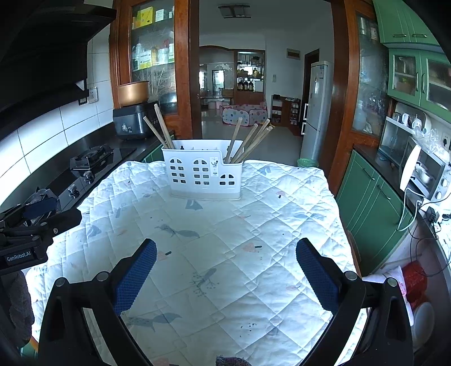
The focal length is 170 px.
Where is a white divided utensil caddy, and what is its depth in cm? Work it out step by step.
Position in the image: (198, 173)
Opposite edges: (166, 169), (241, 169)
Size in pixels = 241 - 166 = 75 px
True size ≈ 18.8 cm
Distance = focal length · true size / size in pixels = 170 · 18.8 / 75 = 42.6 cm
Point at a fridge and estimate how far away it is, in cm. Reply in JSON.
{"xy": [315, 116], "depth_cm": 172.0}
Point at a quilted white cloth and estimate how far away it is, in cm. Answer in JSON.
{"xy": [226, 287], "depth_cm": 26.3}
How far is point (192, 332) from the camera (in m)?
0.195
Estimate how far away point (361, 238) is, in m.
0.860
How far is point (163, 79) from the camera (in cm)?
99.2
